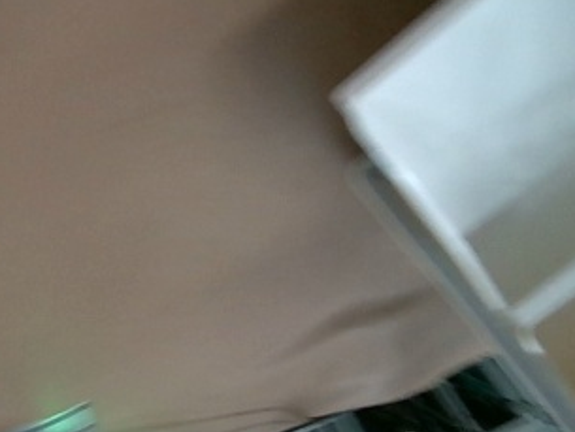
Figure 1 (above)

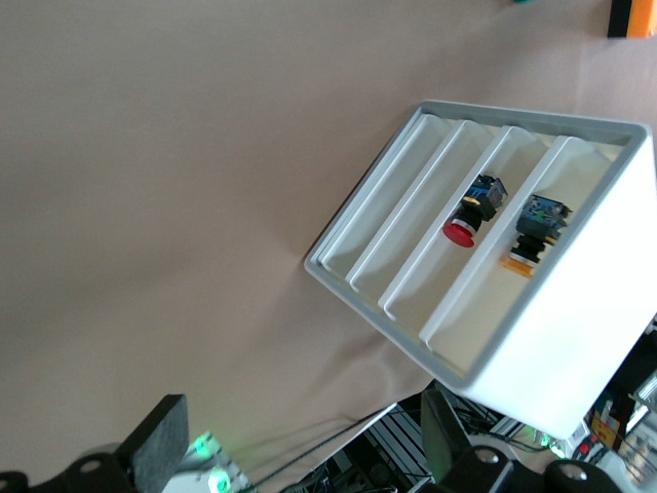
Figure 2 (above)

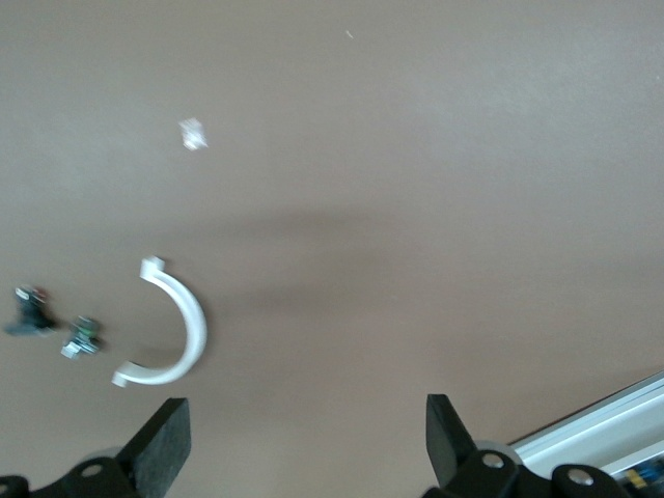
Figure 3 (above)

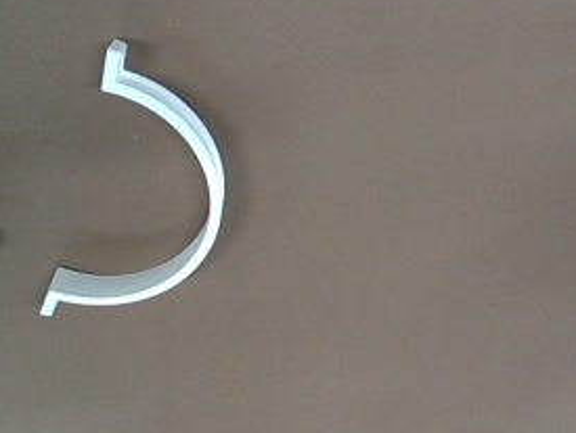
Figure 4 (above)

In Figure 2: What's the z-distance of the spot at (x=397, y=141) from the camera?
53.8 cm.
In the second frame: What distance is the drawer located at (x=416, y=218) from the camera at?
47.5 cm.
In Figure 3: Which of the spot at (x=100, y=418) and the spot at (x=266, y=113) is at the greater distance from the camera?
The spot at (x=100, y=418).
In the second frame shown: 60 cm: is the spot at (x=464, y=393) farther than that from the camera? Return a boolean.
False
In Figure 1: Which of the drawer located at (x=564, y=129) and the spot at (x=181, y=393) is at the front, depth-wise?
The drawer located at (x=564, y=129).
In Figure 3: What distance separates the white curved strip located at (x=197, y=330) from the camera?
52.7 cm.
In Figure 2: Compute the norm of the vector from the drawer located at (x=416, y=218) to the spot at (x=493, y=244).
10.8 cm.
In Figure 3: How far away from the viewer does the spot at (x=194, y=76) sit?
46.3 cm.
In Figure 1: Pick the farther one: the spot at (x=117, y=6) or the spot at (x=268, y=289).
The spot at (x=268, y=289).
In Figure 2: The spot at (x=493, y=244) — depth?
39.0 cm.
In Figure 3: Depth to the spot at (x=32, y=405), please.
60.2 cm.
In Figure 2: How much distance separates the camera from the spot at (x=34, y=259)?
38.2 cm.
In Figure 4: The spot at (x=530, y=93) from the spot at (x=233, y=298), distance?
24.3 cm.
